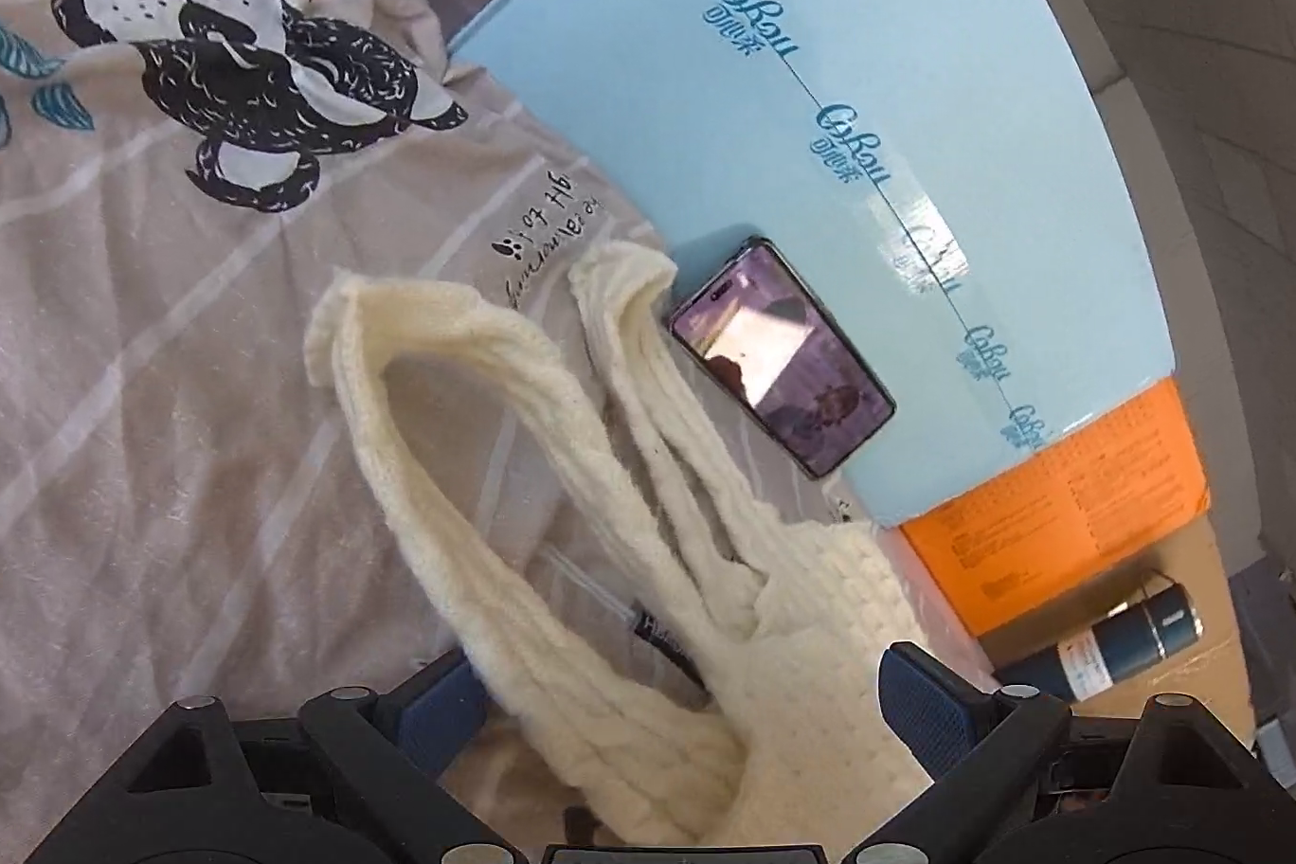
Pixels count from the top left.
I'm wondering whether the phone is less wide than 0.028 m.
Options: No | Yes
No
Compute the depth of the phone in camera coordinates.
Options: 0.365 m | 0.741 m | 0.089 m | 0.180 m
0.365 m
